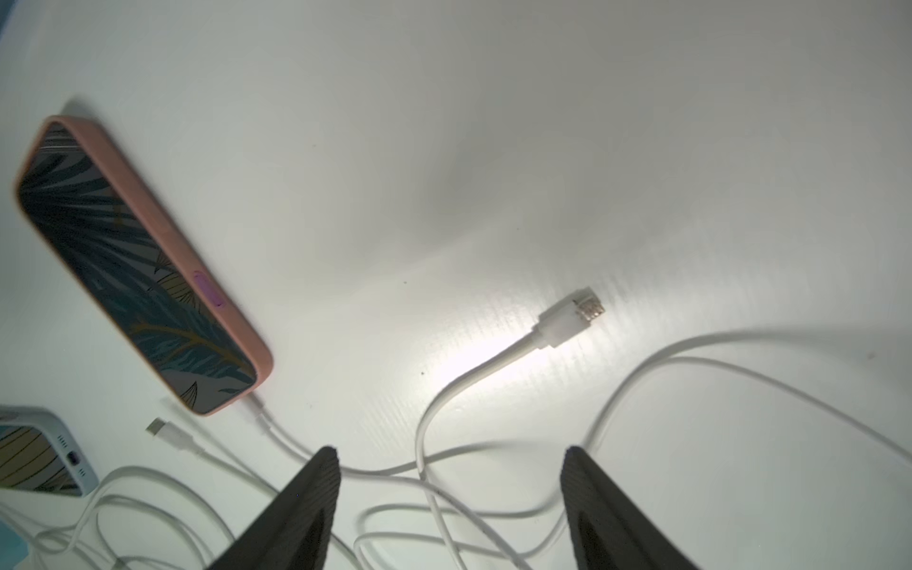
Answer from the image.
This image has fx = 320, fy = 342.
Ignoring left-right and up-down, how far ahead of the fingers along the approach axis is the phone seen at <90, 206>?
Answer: 94 millimetres
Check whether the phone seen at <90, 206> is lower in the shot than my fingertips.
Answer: No
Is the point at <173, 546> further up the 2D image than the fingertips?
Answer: No
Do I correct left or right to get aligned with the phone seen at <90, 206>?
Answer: Left
